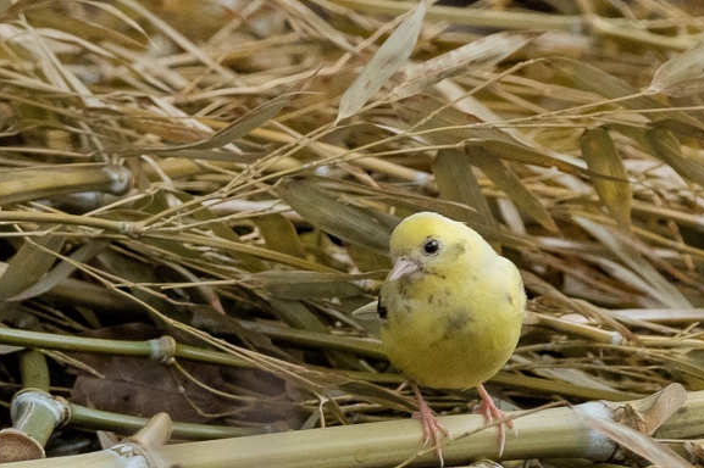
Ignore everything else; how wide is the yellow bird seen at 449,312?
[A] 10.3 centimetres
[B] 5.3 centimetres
[B]
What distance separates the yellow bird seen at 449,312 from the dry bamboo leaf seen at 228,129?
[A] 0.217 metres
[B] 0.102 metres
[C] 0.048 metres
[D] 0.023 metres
[B]
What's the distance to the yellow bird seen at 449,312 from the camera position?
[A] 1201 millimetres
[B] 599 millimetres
[B]
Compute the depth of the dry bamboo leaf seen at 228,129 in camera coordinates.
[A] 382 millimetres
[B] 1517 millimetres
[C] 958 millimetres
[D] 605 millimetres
[D]
